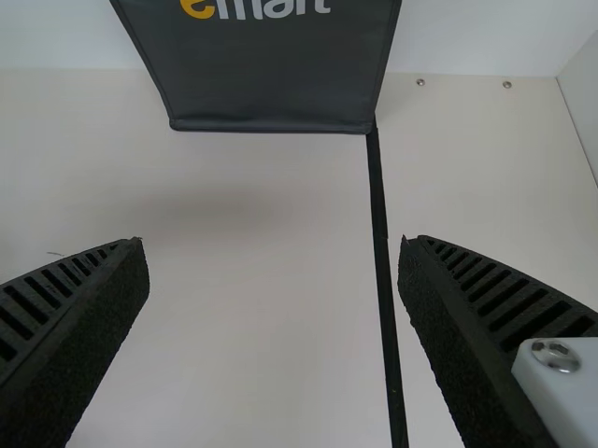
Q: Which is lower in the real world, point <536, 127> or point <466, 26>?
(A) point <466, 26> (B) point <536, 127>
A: (B) point <536, 127>
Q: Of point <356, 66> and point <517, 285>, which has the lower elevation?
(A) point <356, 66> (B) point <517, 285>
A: (A) point <356, 66>
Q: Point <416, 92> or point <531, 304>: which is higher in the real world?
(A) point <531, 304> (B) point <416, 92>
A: (A) point <531, 304>
